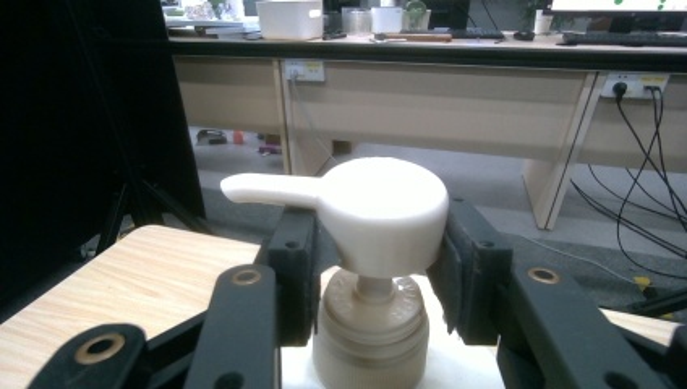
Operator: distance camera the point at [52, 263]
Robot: approximately 122.5 cm
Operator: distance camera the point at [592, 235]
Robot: approximately 150.2 cm
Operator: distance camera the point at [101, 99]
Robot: approximately 115.6 cm
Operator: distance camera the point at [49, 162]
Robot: approximately 115.3 cm
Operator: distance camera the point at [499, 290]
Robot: approximately 7.4 cm
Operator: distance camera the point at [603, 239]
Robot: approximately 147.9 cm
